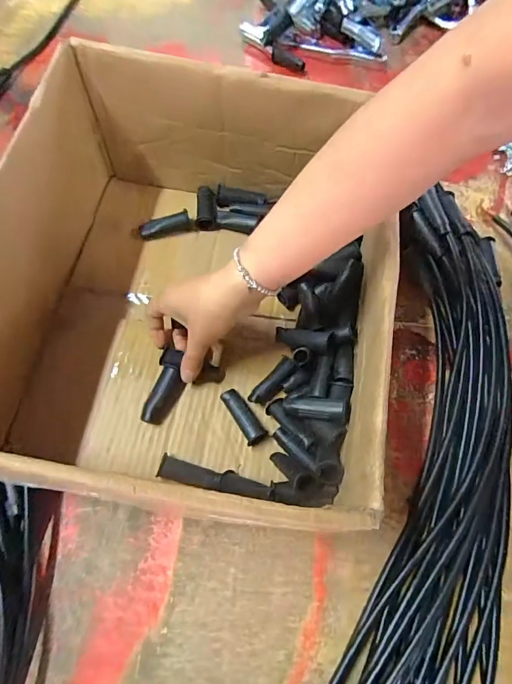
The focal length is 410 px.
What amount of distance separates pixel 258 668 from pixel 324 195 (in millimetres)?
401

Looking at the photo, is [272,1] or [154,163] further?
[272,1]

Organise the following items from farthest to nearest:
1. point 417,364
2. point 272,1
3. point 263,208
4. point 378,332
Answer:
point 272,1, point 263,208, point 417,364, point 378,332

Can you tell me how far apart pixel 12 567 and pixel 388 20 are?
0.982m

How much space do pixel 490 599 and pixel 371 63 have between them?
794 mm

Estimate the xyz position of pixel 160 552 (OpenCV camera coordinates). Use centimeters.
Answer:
(-9.2, 21.3, 39.8)

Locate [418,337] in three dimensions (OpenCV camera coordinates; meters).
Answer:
(0.201, -0.002, 0.483)

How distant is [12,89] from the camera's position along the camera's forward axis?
2.407 feet

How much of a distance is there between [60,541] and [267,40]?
2.634 feet

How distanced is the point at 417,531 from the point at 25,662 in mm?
375

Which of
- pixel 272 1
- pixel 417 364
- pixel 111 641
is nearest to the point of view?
pixel 111 641

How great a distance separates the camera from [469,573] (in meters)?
0.353

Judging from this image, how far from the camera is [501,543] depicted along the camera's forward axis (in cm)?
36.8

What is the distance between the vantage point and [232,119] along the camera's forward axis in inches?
18.26

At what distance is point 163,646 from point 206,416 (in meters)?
0.212

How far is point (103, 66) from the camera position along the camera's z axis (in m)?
0.440

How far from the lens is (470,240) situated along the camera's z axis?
0.453 meters

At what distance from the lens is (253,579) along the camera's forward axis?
37.9cm

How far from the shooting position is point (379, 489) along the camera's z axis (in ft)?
0.821

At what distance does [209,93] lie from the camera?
17.45 inches

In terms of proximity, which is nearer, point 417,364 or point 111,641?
point 111,641

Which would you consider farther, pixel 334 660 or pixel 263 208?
pixel 263 208

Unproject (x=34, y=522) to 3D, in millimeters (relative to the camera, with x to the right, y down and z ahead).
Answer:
(-216, 183, 409)
